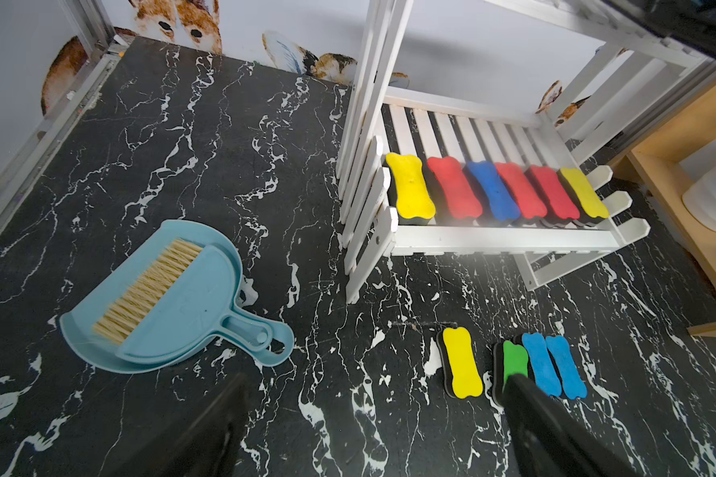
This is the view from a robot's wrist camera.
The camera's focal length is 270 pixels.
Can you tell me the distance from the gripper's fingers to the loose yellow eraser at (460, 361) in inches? approximately 10.0 inches
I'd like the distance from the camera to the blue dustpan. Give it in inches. approximately 10.6 inches
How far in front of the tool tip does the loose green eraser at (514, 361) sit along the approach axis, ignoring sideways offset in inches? approximately 6.6 inches
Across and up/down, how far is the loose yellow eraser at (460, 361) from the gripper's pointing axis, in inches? right: 3.8 inches, down: 7.0 inches
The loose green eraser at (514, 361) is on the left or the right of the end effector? right
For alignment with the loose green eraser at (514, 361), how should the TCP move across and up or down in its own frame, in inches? right: 6.7 inches, down: 7.5 inches
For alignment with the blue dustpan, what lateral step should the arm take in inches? left: 8.3 inches
